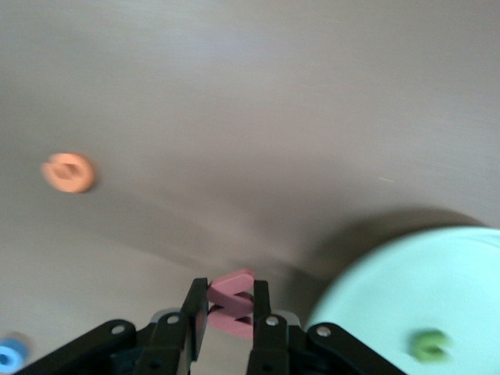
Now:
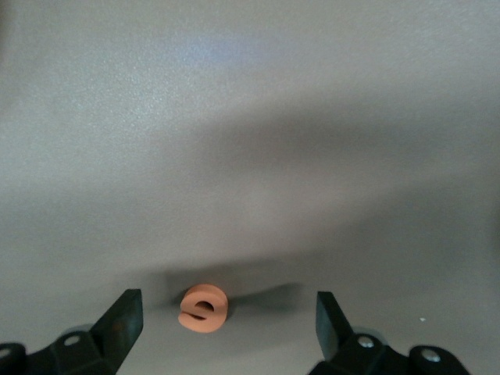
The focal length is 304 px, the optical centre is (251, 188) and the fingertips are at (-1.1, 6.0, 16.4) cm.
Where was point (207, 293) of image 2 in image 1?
[79, 163]
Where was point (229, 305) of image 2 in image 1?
[92, 183]
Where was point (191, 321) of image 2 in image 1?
[51, 173]
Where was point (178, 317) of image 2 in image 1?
[41, 164]
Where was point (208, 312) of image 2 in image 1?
[70, 175]
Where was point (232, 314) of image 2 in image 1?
[88, 191]
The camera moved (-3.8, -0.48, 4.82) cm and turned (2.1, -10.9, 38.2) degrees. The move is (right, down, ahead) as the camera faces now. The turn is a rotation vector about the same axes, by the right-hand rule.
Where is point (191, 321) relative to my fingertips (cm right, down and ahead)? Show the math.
Same point in image 1: (51, 173)
Lens distortion: small
Corrected for the turn = (51, 173) rotated by (-2.1, 10.9, -38.2) degrees = (154, 283)
Parallax in y = 283 - 321 = -38 px
Pixels from centre = 283 - 188 = 95 px
Depth = (focal length * move down - pixels from centre * move ahead) / parallax = (304 * (-0.48) - 95 * 4.82) / (-38) = (-145.92 - 457.9) / (-38) = -603.82 / (-38) = 15.9 cm
Right of the camera = (x - centre x) * depth / focal length = (191 - 251) * 15.9 / 304 = -3.1 cm
Down from the camera = (y - centre y) * depth / focal length = (321 - 188) * 15.9 / 304 = 7.0 cm
From the fingertips = (right, down, depth) - fingertips = (-3.1, 7.0, 15.9) - (-1.1, 6.0, 16.4) = (-2.0, 1.0, -0.5) cm
Would closing now pinch that exact spot? maybe
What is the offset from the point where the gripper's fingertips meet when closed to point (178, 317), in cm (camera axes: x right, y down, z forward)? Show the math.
Same point in image 1: (41, 164)
Lens distortion: small
Corrected for the turn = (41, 164) rotated by (-2.1, 10.9, -38.2) degrees = (143, 281)
Parallax in y = 281 - 317 = -36 px
Pixels from centre = 281 - 188 = 93 px
Depth = (focal length * move down - pixels from centre * move ahead) / parallax = (304 * (-0.48) - 93 * 4.82) / (-36) = (-145.92 - 448.26) / (-36) = -594.18 / (-36) = 16.5 cm
Right of the camera = (x - centre x) * depth / focal length = (178 - 251) * 16.5 / 304 = -4.0 cm
Down from the camera = (y - centre y) * depth / focal length = (317 - 188) * 16.5 / 304 = 7.0 cm
From the fingertips = (right, down, depth) - fingertips = (-4.0, 7.0, 16.5) - (-1.1, 6.0, 16.4) = (-2.9, 1.0, 0.1) cm
Would closing now pinch that exact spot? maybe
